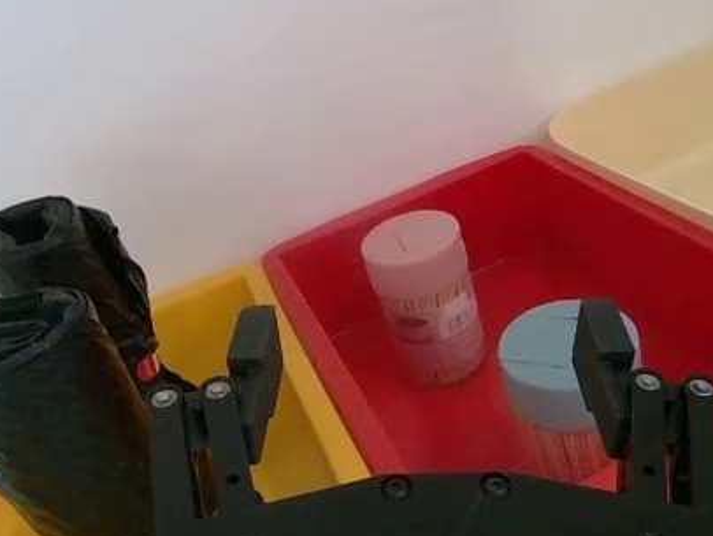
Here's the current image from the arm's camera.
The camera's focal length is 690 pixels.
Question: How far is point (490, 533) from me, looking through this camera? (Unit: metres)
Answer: It's about 0.107 m away.

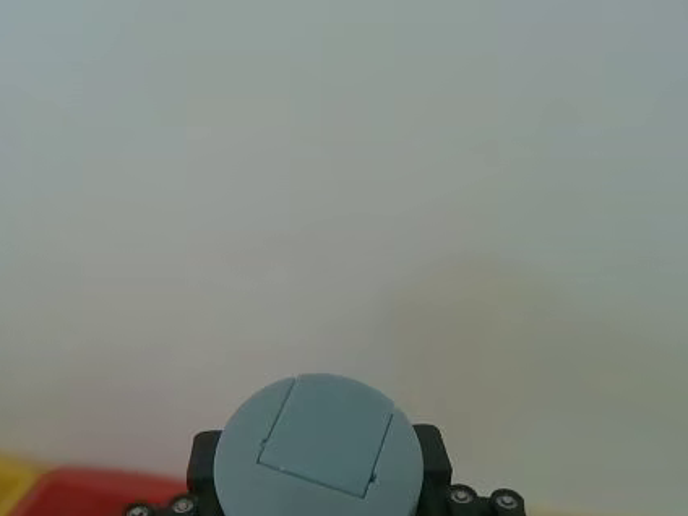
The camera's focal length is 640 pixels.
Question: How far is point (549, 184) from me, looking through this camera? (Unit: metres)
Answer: It's about 0.248 m away.

